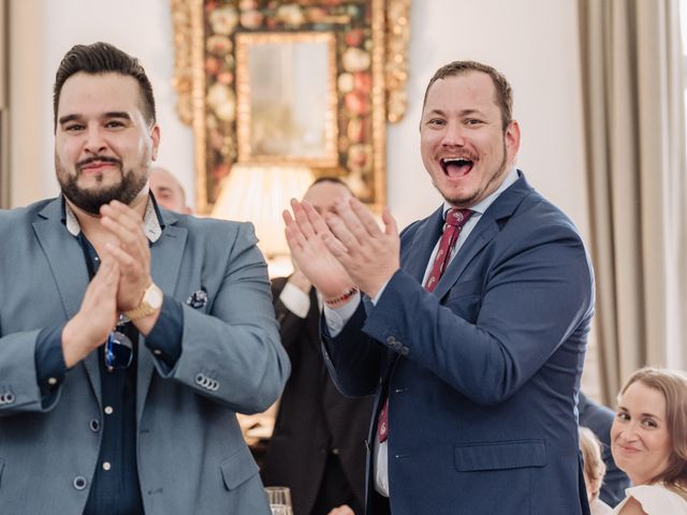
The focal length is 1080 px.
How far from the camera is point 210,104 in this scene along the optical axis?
516 cm

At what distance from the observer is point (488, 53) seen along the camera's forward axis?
5074 millimetres

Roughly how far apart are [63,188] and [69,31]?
143 inches

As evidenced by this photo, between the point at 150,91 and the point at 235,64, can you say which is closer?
the point at 150,91

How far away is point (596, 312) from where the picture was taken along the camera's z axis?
4.88m

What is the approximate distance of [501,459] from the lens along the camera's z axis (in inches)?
79.2

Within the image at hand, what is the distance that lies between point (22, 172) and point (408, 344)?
12.1ft

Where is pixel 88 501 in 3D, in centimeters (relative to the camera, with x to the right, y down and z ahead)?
(-41, 40, 174)

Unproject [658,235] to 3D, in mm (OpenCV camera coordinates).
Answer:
(1365, -95, 4664)

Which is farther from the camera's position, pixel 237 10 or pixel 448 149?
pixel 237 10

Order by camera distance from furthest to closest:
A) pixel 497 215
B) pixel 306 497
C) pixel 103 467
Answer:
1. pixel 306 497
2. pixel 497 215
3. pixel 103 467

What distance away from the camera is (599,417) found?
358 cm

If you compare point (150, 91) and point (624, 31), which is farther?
point (624, 31)

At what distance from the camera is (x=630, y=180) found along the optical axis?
4.76 meters

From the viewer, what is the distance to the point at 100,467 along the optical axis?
5.78 ft

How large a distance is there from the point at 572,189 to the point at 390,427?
313 centimetres

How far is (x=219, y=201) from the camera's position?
4566mm

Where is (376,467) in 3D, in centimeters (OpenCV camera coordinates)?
(7, 44, 225)

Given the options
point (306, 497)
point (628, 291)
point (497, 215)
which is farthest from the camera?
point (628, 291)

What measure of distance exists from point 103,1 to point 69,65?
3.51 metres

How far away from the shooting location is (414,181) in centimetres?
510

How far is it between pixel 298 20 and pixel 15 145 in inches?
58.9

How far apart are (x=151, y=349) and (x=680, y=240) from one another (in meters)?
3.52
